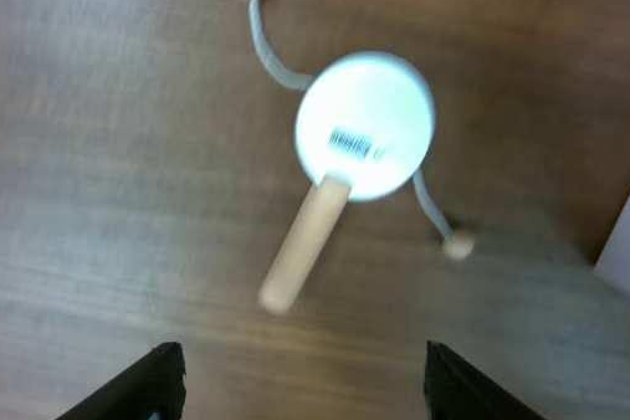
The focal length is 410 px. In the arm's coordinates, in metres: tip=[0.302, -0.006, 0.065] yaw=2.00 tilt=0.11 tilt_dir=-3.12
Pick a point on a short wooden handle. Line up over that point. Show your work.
Short wooden handle: pixel (326, 199)
Where the gripper would land: (296, 250)
Offset right in the image: about 0.011 m
Offset up in the image: about 0.020 m
Image right, in the arm's axes = (cos(yaw), sin(yaw)) = (cos(2.00), sin(2.00)) = (-0.416, 0.909)
Image up, in the arm's axes = (-sin(yaw), cos(yaw)) = (-0.909, -0.416)
Move = offset right * image right + offset up * image up = 0.011 * (-0.416, 0.909) + 0.020 * (-0.909, -0.416) = (-0.023, 0.002) m
Goal = tip + move = (0.302, -0.006) + (-0.023, 0.002) = (0.279, -0.004) m
Length of the move = sqrt((-0.023)^2 + 0.002^2) = 0.023 m
Already lined up (within 0.02 m)? 0.023 >= 0.02, so no
